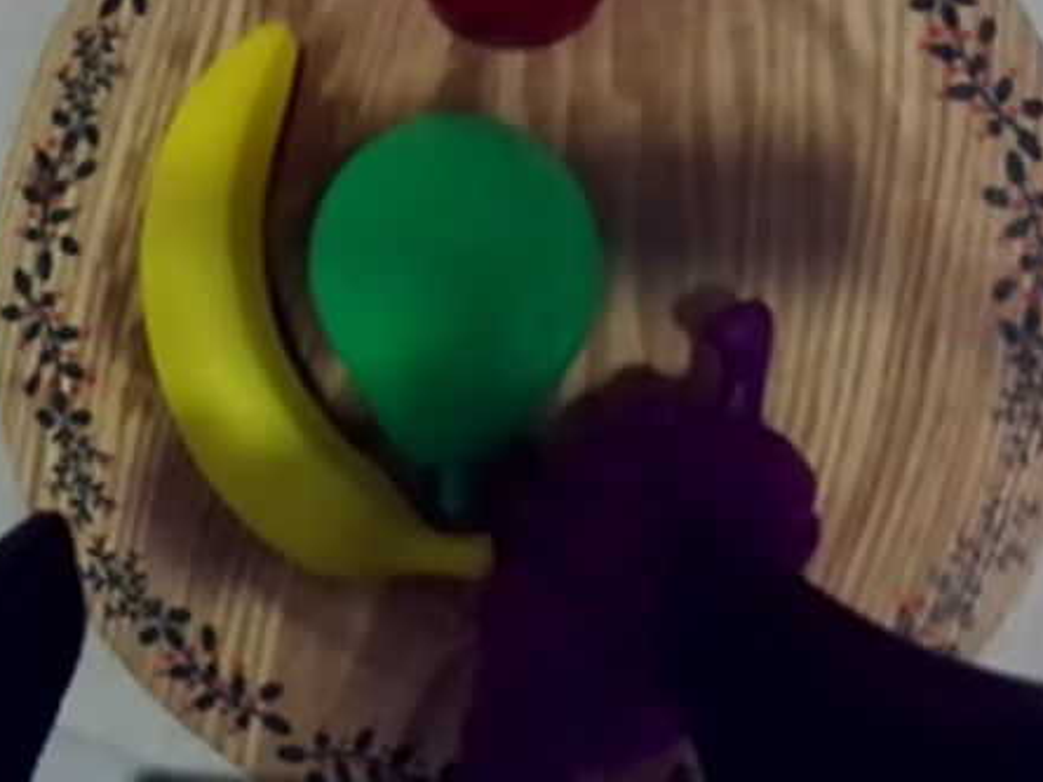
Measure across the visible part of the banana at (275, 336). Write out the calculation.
True size ≈ 12.8 cm
Endpoints: (185, 100), (367, 574)
Apparent size = sqrt((367 - 185)^2 + (574 - 100)^2) = 508 px
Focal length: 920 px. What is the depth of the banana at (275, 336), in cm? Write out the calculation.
Depth = focal length * true size / apparent size = 920 * 12.8 / 508 = 23.2 cm
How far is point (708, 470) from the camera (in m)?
0.18
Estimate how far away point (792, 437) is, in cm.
21.5
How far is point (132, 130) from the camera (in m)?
0.25
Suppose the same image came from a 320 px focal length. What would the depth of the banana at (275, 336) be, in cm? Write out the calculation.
Depth = focal length * true size / apparent size = 320 * 12.8 / 508 = 8.1 cm
